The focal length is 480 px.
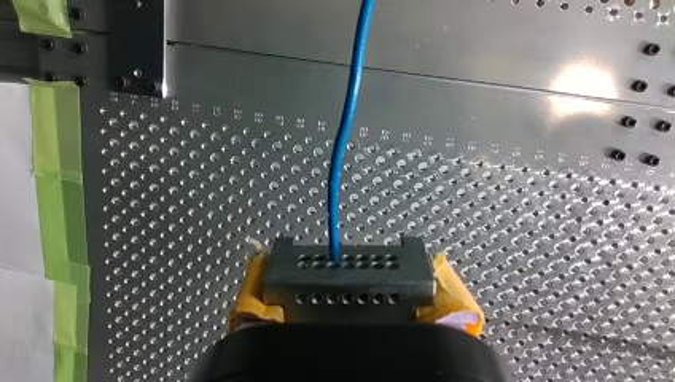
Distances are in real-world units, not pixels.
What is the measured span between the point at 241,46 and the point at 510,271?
0.333 meters

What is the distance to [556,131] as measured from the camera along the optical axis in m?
0.428

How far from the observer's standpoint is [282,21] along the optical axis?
42.1cm

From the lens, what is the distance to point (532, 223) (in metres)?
0.456

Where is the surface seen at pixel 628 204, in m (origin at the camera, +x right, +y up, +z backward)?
(0.266, 0.000, -0.444)

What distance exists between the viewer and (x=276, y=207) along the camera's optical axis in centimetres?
47.7

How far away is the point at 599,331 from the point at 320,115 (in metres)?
0.353

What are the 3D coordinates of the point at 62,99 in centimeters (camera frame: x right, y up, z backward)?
(-26.5, 10.1, -46.1)

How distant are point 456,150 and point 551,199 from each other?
0.101 m

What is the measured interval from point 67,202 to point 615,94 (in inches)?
20.90

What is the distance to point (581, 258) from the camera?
463mm

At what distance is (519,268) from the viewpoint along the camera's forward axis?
1.557 feet

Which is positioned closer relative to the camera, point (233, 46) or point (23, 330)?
point (233, 46)

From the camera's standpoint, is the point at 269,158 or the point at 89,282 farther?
the point at 89,282

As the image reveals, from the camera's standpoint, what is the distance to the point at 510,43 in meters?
0.409

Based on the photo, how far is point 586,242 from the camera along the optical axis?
0.457 metres

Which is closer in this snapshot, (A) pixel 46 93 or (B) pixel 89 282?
(A) pixel 46 93

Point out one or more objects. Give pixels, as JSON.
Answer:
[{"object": "cable", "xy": [343, 150]}]
